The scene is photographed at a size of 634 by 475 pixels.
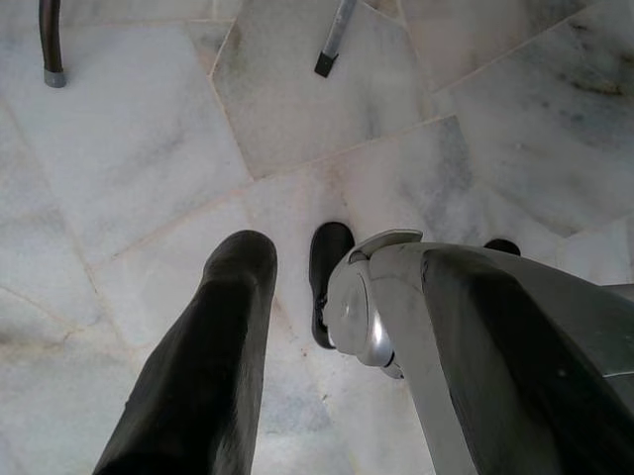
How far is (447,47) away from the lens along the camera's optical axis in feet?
2.050

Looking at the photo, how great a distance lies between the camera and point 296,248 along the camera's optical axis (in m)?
0.631

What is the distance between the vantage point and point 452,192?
64.0 cm

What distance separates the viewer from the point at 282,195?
0.624 meters

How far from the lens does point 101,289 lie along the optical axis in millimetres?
621

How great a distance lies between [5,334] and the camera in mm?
618

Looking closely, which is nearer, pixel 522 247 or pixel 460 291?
pixel 460 291

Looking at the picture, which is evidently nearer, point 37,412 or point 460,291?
point 460,291

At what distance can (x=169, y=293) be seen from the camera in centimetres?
62.6

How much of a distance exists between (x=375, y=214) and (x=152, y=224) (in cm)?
34.7

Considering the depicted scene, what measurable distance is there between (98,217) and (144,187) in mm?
84

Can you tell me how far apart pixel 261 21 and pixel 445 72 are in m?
0.294

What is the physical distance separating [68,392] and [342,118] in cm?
60.6

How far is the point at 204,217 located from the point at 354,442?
1.430ft

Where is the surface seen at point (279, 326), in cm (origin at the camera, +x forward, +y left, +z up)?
(63.7, 6.4, -13.9)

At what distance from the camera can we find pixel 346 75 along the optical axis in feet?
2.024

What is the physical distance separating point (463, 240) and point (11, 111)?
0.719 meters

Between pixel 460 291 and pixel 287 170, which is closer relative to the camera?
pixel 460 291

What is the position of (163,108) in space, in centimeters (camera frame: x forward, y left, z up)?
(60.6, 23.7, 19.8)

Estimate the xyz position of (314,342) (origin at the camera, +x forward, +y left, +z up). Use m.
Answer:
(0.641, 0.010, -0.166)

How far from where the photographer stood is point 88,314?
622 mm
